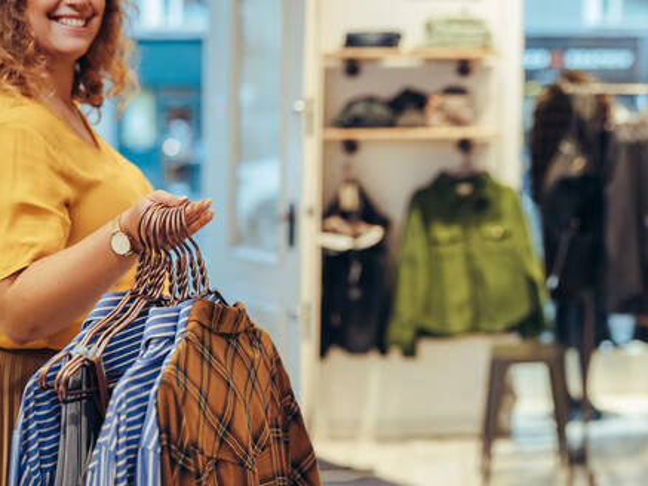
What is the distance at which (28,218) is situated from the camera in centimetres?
132

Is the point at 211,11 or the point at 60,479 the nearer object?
the point at 60,479

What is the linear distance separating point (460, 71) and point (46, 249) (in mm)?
3140

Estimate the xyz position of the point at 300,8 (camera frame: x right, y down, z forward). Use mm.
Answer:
(-87, -877, 3706)

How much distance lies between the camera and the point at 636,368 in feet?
15.6

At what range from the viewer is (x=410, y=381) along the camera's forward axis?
431cm

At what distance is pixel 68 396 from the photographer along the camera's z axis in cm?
114

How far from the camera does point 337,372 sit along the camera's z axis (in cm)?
432

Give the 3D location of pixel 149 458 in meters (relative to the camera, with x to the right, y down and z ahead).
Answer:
(-0.18, 0.23, 1.06)

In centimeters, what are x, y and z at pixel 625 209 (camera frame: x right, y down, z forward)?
(115, -13, 368)

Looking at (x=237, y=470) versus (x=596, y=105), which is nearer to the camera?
(x=237, y=470)

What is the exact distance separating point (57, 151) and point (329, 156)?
113 inches

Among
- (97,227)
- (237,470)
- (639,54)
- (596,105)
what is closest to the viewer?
(237,470)

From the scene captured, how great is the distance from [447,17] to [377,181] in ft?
2.49

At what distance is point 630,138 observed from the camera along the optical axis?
3.72 metres

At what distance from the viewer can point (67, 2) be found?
145 centimetres

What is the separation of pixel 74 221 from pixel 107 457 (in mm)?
438

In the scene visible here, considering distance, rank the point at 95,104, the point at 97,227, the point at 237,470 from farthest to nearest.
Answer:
the point at 95,104, the point at 97,227, the point at 237,470

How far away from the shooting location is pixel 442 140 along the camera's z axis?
13.9 feet

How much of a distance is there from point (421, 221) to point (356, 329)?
53 cm

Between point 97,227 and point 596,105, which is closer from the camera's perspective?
point 97,227

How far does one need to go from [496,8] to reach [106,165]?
9.99ft

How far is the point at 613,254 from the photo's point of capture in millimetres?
3697
